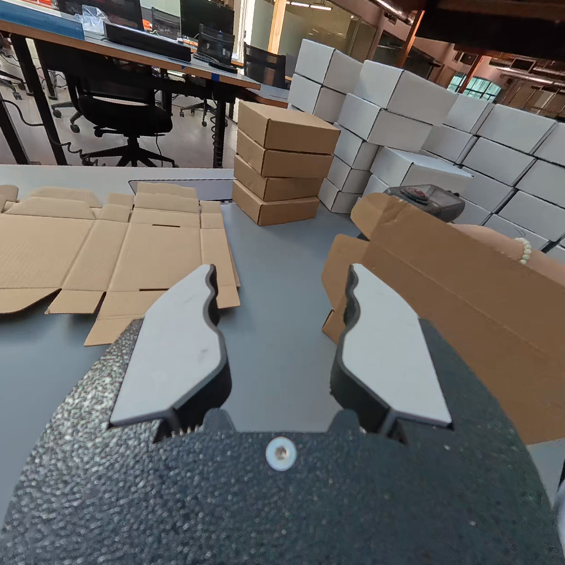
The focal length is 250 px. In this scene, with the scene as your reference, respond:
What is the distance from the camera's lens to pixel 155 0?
4910 millimetres

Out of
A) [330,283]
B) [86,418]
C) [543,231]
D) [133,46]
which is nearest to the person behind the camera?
[86,418]

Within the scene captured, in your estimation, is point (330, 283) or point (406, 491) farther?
point (330, 283)

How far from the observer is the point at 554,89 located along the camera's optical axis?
15.857ft

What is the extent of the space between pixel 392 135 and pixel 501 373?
47.5cm

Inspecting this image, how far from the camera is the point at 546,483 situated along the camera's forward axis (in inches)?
9.25

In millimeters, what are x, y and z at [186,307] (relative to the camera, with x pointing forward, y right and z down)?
(93, -36, 9)

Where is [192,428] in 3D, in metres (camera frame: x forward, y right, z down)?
(0.068, -0.025, 0.040)

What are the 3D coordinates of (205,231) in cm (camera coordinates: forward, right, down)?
(40.2, -12.4, -8.3)

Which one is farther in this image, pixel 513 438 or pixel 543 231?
pixel 543 231

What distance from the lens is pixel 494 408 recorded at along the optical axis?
6.0 cm

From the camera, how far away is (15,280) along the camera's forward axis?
0.253m

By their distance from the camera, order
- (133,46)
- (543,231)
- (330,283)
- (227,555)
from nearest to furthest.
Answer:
(227,555)
(330,283)
(543,231)
(133,46)

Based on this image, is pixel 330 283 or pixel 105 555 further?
pixel 330 283

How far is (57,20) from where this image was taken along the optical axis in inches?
39.35

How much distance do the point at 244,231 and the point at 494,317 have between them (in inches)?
14.65

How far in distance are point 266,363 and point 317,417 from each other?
2.81 inches

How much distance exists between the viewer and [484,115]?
0.479 meters

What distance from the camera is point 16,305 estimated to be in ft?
0.745

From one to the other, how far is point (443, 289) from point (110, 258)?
355 millimetres

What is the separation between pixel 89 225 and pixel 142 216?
0.072m

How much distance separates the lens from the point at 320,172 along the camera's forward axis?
480 mm

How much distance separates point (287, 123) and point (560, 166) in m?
0.481
